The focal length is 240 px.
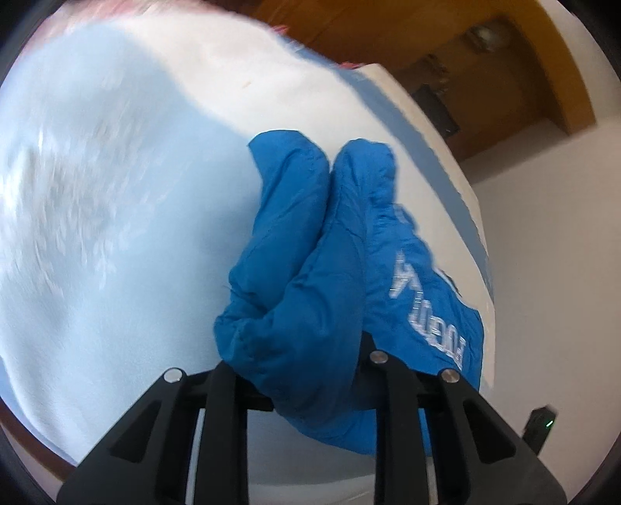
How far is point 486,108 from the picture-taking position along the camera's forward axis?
1.617m

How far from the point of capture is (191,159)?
0.177 m

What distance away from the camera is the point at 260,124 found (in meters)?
0.242

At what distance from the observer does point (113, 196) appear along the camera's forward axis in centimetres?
12.7

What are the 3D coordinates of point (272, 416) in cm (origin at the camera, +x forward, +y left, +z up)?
(15.5, 3.3, -12.8)

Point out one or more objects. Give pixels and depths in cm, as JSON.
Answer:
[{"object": "bed cover", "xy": [117, 233], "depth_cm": 12.4}]

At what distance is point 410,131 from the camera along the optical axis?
64.4 centimetres

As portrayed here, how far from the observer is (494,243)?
131.4cm

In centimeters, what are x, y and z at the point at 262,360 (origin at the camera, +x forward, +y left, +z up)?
(6.3, 1.5, -3.1)

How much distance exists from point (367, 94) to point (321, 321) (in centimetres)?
64.4

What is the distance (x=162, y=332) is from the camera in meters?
0.126

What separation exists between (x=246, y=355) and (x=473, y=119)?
2838 mm

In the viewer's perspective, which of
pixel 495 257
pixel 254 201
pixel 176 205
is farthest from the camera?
pixel 495 257

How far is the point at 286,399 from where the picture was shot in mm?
66

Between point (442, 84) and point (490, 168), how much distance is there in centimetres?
96.9

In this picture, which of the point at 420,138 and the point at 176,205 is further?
the point at 420,138

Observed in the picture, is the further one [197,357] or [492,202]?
[492,202]

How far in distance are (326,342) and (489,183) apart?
7.929ft
